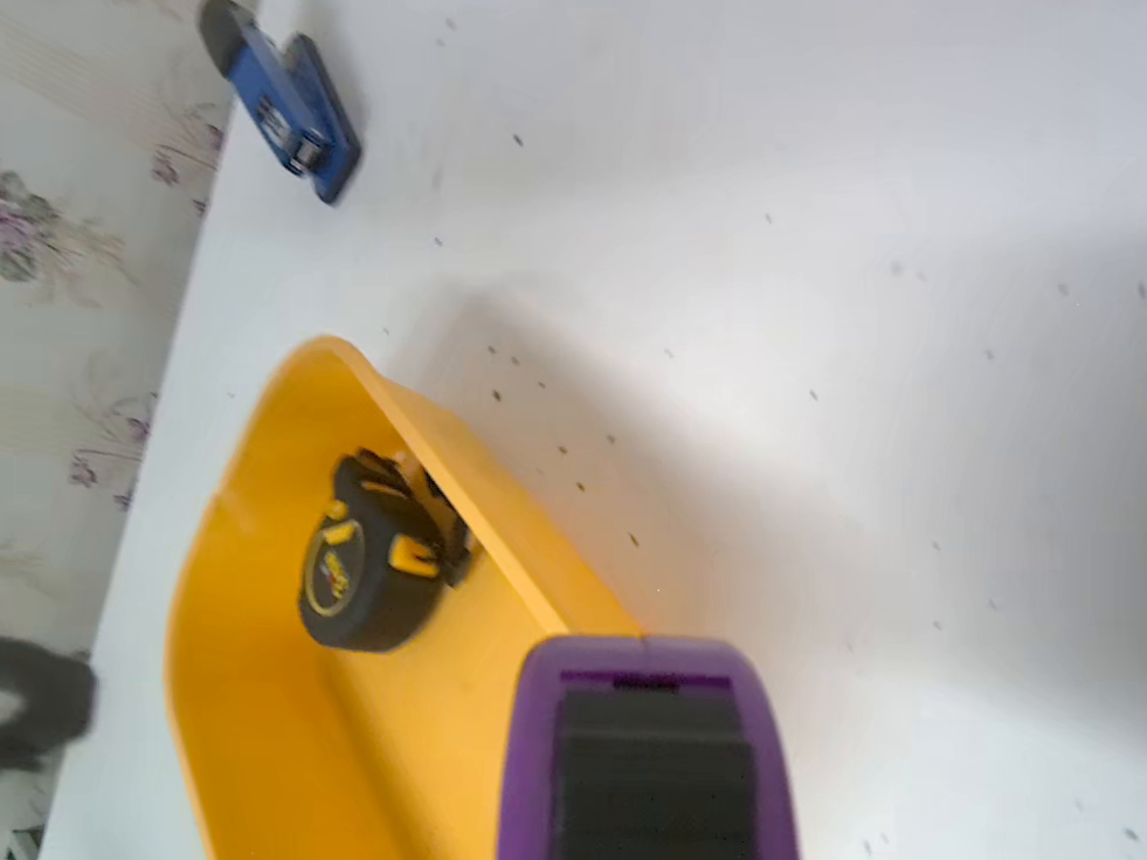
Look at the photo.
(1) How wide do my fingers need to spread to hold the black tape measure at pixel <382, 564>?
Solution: 6.3 cm wide.
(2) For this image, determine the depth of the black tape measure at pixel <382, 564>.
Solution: Roughly 30.0 cm.
